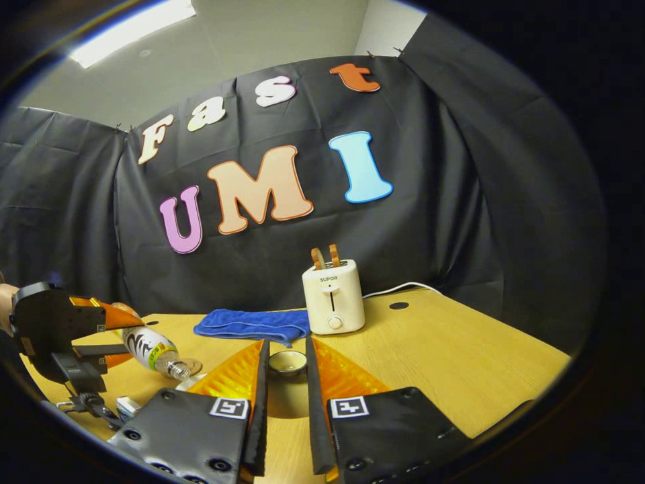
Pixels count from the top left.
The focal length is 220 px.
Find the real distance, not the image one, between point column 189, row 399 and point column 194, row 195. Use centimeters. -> ~96.9cm
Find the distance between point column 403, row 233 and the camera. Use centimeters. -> Point column 403, row 233 sits about 66.2cm away.
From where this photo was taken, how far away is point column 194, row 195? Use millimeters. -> Estimated at 813mm.
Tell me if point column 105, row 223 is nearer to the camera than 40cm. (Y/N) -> N
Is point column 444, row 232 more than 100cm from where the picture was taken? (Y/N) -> N
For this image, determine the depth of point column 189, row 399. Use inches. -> 1.9in from the camera.
